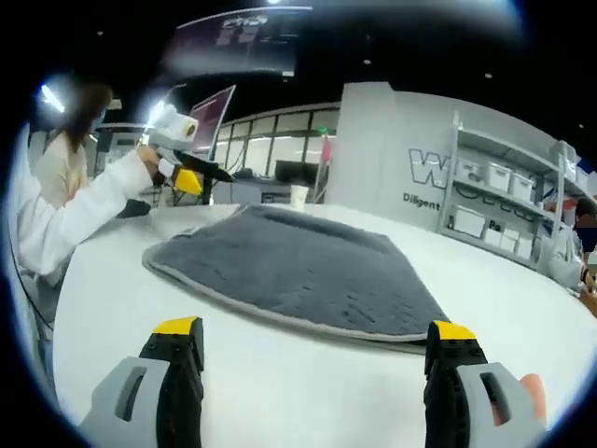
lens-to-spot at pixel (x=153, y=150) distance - 0.239 meters
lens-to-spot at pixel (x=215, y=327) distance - 0.128 meters
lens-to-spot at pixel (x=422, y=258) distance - 0.410 meters
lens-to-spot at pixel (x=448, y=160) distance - 2.004 meters
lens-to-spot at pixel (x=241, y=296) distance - 0.160 meters
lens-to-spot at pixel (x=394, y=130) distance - 2.324 meters
